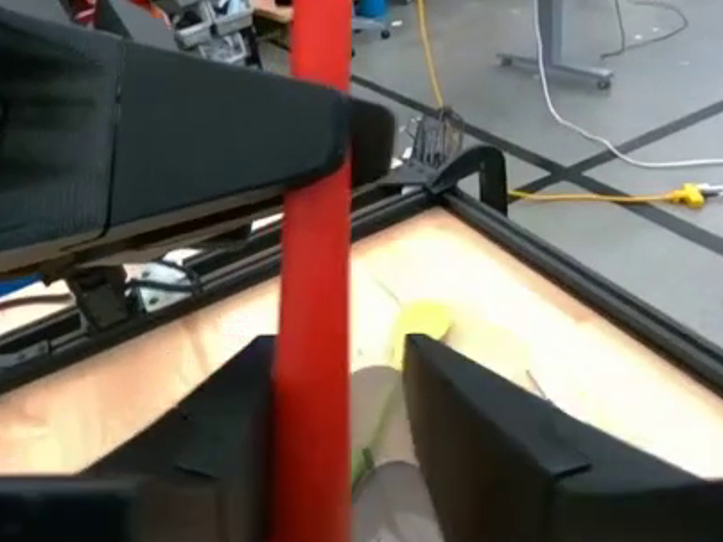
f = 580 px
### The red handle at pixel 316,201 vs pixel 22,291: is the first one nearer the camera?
Yep.

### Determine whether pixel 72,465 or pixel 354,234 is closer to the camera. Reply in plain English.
Pixel 72,465.

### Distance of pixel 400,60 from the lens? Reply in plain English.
378.2 centimetres, roughly.

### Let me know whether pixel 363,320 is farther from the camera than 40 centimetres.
Yep.

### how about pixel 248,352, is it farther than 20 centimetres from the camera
Nope.

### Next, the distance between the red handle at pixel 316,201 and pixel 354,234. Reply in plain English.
About 53.8 centimetres, straight-line.

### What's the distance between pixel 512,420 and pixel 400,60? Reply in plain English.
About 396.3 centimetres.

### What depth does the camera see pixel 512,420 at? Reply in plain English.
Maybe 7.4 centimetres.

